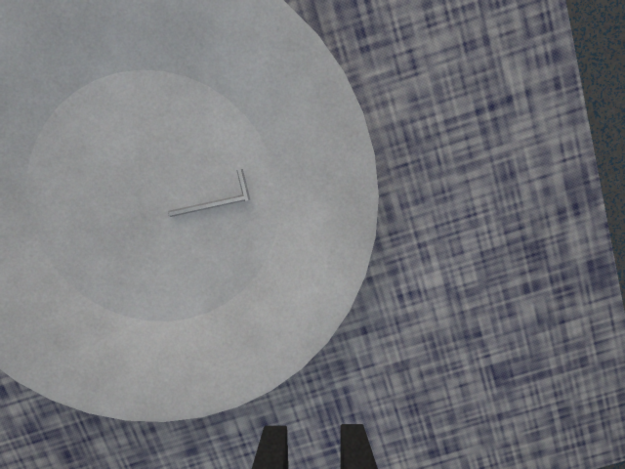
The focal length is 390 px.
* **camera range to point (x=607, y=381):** 0.227m.
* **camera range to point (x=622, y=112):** 0.203m.
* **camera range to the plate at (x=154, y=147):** 0.197m.
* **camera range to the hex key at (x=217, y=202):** 0.199m.
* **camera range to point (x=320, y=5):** 0.191m.
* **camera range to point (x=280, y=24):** 0.174m.
